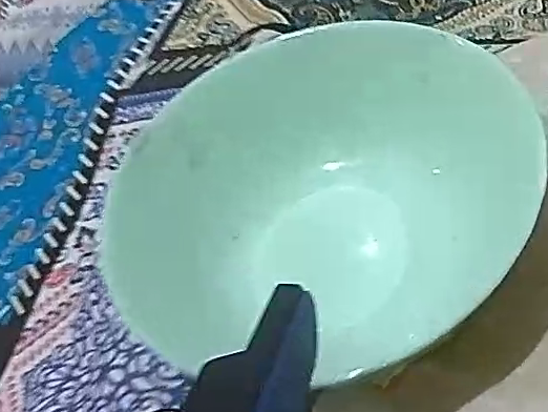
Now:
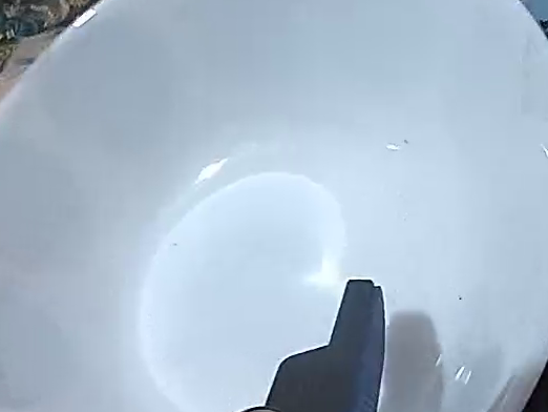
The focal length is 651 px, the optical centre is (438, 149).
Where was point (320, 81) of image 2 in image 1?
out of view
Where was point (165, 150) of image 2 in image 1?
out of view
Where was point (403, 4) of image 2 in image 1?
out of view
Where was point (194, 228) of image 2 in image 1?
out of view
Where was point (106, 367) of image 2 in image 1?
out of view
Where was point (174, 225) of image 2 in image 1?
out of view
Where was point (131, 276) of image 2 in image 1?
out of view
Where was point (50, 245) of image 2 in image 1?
out of view
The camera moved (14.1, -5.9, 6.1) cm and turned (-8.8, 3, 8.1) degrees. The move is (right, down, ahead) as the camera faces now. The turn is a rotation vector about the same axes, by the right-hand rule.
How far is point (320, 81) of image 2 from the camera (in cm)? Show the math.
Match in image 1: out of view, so can't triangulate
Depth by eye ≈ 15.3 cm
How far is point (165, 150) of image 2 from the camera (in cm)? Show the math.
Match in image 1: out of view, so can't triangulate
Depth by eye ≈ 16.0 cm
